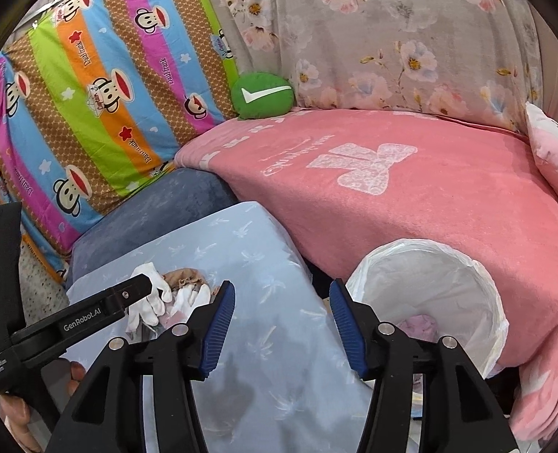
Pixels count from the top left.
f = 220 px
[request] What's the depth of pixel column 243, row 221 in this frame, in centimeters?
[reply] 50.7 cm
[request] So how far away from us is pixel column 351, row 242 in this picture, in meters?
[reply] 0.444 m
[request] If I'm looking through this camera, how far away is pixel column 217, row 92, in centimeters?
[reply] 105.5 cm
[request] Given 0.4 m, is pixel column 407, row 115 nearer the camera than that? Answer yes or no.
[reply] no
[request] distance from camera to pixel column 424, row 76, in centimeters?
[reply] 58.0 cm
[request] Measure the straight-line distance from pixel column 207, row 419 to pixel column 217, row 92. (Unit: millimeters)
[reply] 1327 mm
